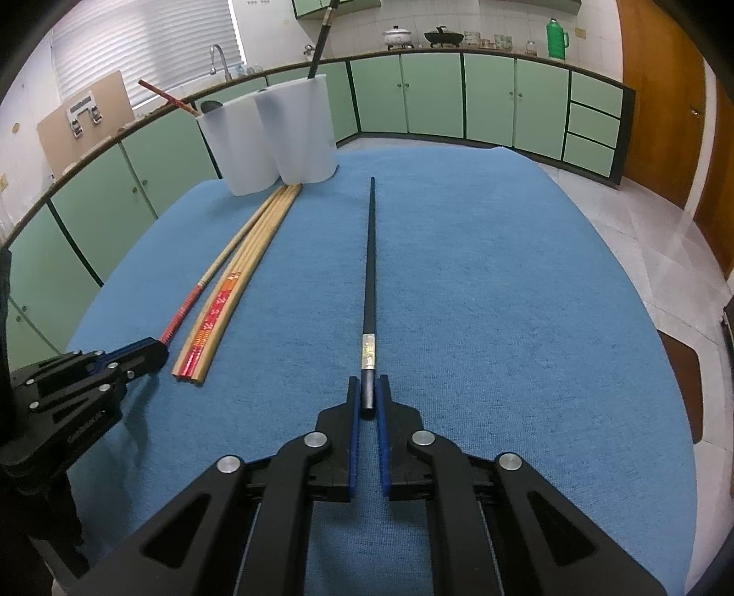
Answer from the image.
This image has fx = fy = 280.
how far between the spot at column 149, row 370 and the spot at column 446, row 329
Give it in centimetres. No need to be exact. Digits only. 19
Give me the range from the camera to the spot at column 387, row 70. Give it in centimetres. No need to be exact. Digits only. 155
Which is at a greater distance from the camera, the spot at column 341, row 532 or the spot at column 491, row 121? spot at column 491, row 121
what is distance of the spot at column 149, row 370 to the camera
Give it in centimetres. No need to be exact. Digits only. 14
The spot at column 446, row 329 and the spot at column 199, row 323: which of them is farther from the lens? spot at column 199, row 323
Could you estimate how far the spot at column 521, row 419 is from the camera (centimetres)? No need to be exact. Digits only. 11
